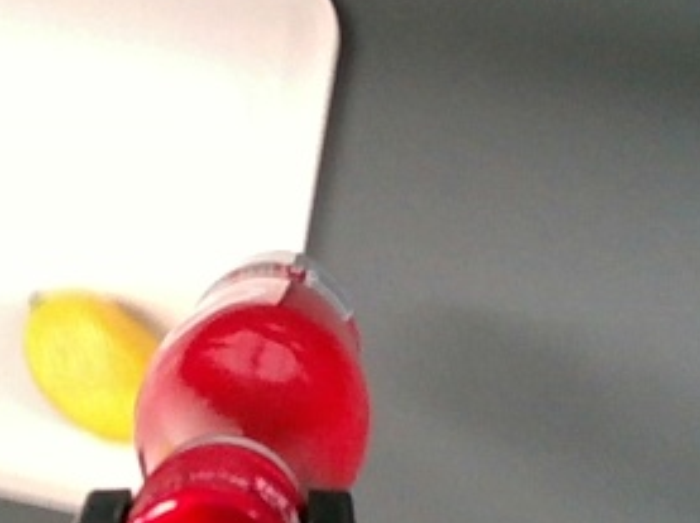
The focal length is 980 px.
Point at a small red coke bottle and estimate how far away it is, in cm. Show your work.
Location: (251, 400)
Endpoints: (137, 442), (358, 470)
Span in the image = sqrt((358 - 137)^2 + (470 - 442)^2) = 223 px
True span: about 4.3 cm
Distance = focal length * true span / span in the image = 980 * 4.3 / 223 = 18.9 cm
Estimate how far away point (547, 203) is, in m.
0.44
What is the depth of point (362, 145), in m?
0.45
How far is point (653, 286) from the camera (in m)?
0.44
